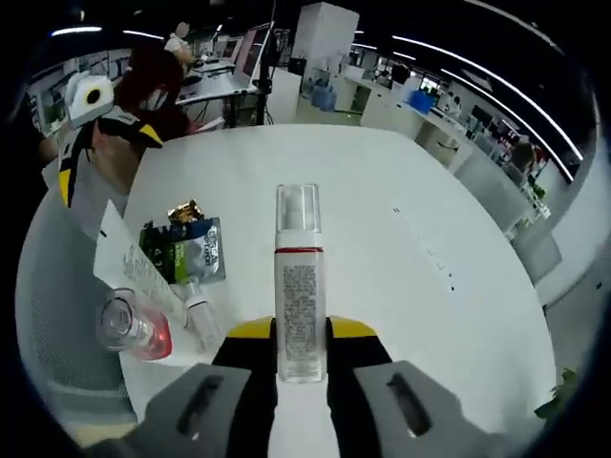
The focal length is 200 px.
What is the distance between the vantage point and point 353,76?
272.0 cm

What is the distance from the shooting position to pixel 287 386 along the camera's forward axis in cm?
18.8

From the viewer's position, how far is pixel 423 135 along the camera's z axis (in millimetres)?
2290

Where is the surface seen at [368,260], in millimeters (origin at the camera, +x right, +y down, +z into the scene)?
(111, 55, 333)

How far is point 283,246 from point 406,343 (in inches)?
10.74

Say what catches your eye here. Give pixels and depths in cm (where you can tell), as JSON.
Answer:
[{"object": "small clear bottle", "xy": [197, 304]}, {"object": "clear pump bottle", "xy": [300, 286]}, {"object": "table", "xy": [382, 239], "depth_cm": 37.3}, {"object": "clear glassy jar", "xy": [134, 326]}]

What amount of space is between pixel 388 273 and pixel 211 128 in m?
0.809

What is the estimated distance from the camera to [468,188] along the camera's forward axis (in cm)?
74.8

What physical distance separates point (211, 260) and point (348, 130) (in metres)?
0.709

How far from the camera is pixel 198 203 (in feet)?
1.143

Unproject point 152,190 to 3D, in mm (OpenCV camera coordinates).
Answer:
(-336, -86, 350)

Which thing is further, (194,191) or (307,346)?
(194,191)

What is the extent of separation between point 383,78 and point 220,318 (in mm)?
4498

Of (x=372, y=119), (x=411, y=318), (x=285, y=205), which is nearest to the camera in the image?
(x=285, y=205)

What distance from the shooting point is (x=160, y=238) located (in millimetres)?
277

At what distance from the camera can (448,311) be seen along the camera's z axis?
28.5 centimetres

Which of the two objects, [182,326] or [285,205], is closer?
[285,205]

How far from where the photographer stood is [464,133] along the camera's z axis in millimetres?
2990
